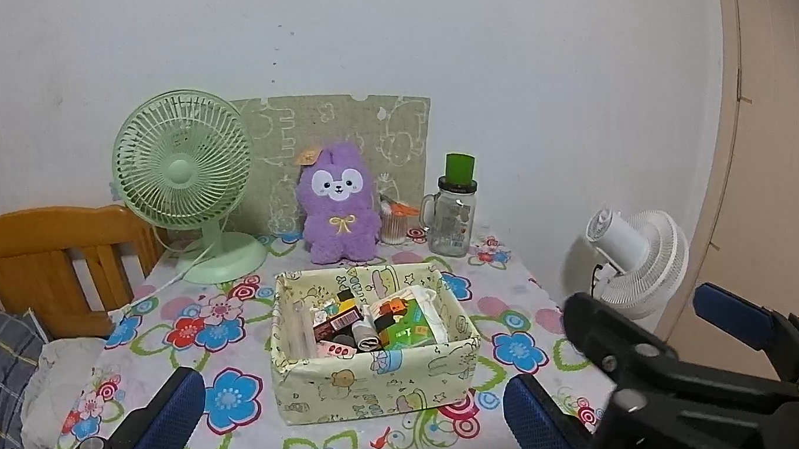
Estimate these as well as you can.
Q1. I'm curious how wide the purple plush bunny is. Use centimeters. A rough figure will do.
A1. roughly 12 centimetres

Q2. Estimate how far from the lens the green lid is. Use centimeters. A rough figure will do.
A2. Around 60 centimetres.

